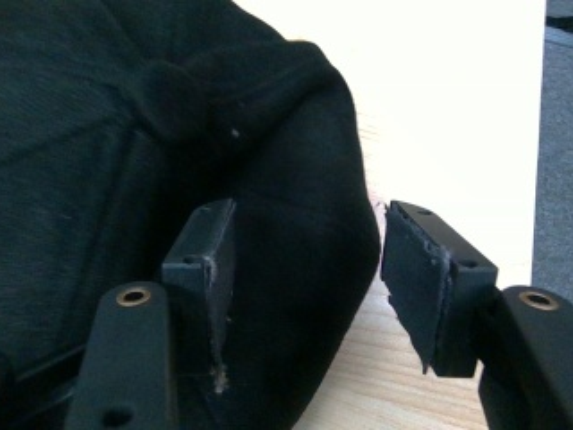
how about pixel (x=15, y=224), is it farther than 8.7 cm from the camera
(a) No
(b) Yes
b
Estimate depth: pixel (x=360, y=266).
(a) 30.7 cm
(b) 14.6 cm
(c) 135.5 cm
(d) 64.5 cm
b
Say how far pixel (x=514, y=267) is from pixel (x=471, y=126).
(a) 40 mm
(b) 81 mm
b
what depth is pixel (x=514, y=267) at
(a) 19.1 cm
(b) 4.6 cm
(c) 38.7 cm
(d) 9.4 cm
a
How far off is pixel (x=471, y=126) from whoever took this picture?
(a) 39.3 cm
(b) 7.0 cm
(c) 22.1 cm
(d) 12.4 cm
c
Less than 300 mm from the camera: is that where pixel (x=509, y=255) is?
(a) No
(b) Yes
b
